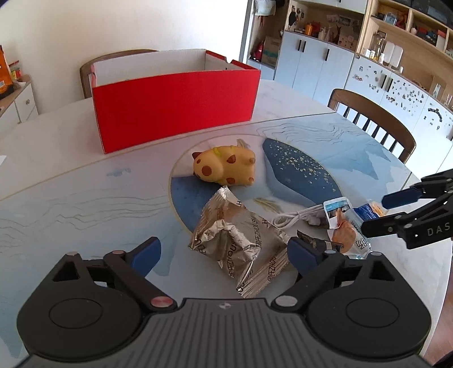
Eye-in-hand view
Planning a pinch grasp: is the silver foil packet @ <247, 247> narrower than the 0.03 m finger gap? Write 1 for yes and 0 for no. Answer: 0
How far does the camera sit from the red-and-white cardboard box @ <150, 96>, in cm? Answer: 26.2 cm
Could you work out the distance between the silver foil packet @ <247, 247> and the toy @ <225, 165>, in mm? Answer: 107 mm
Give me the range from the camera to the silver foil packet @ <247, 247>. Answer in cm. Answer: 16.1 cm
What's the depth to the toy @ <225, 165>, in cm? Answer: 23.9 cm
